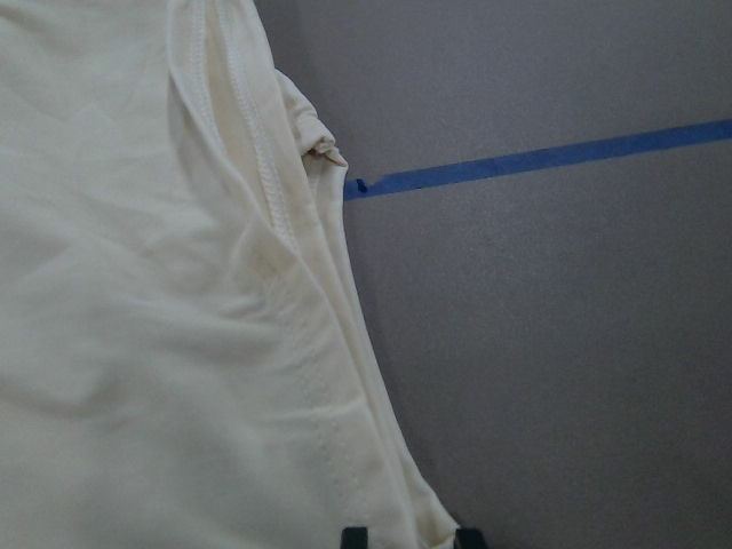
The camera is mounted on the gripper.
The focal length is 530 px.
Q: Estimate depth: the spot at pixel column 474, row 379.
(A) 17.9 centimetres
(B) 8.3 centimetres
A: (A)
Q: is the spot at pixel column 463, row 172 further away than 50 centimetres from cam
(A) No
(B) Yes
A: (A)
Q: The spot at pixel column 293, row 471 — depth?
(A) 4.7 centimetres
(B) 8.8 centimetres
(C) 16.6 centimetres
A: (C)
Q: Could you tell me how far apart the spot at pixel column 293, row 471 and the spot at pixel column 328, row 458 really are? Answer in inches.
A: 0.5 inches
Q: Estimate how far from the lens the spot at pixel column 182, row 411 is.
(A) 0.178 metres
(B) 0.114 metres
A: (A)
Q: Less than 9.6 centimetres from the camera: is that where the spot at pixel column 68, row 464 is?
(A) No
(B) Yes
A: (A)
